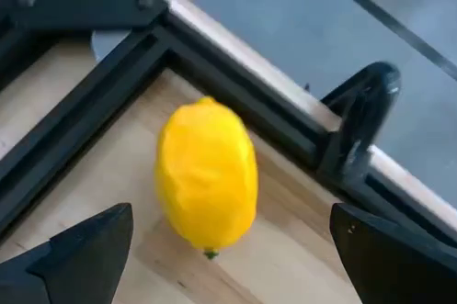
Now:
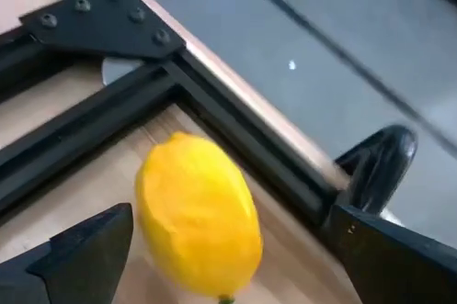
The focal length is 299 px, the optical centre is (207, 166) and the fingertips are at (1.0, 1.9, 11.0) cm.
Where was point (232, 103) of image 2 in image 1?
[221, 60]
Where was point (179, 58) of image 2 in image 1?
[166, 21]
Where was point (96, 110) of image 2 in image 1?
[95, 90]
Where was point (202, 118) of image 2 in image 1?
[195, 78]
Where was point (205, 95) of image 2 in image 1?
[196, 55]
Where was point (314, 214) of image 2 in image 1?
[310, 157]
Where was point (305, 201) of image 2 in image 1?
[300, 146]
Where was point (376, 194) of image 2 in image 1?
[365, 135]
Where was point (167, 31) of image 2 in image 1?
out of view
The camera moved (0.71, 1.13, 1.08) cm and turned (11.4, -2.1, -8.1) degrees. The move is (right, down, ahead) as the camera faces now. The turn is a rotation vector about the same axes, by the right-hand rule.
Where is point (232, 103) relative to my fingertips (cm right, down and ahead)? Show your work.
Same point in image 1: (221, 60)
Lens distortion: small
Corrected for the turn = (221, 60) rotated by (-11.4, 2.1, 8.1) degrees = (241, 127)
Disparity in y = 127 - 103 = 24 px
Pixels from centre = 127 - 166 = -39 px
Depth = (focal length × move down - pixels from centre × move ahead) / disparity = (299 × 1.13 - (-39) × 1.08) / 24 = (337.87 - (-42.12)) / 24 = 379.99 / 24 = 15.8 cm
Right of the camera = (x - centre x) × depth / focal length = (232 - 207) × 15.8 / 299 = 1.3 cm
Down from the camera = (y - centre y) × depth / focal length = (103 - 166) × 15.8 / 299 = -3.3 cm
Offset = (right, down, depth) - fingertips = (1.3, -3.3, 15.8) - (1.0, 1.9, 11.0) = (0.3, -5.2, 4.8) cm
Between the fingers? no
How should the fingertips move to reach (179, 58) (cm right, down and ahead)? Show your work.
Same point in image 1: (166, 21)
Lens distortion: small
Corrected for the turn = (166, 21) rotated by (-11.4, 2.1, 8.1) degrees = (195, 86)
Disparity in y = 86 - 58 = 28 px
Pixels from centre = 86 - 166 = -80 px
Depth = (focal length × move down - pixels from centre × move ahead) / disparity = (299 × 1.13 - (-80) × 1.08) / 28 = (337.87 - (-86.4)) / 28 = 424.27 / 28 = 15.2 cm
Right of the camera = (x - centre x) × depth / focal length = (179 - 207) × 15.2 / 299 = -1.4 cm
Down from the camera = (y - centre y) × depth / focal length = (58 - 166) × 15.2 / 299 = -5.5 cm
Offset = (right, down, depth) - fingertips = (-1.4, -5.5, 15.2) - (1.0, 1.9, 11.0) = (-2.4, -7.4, 4.2) cm
Between the fingers? no
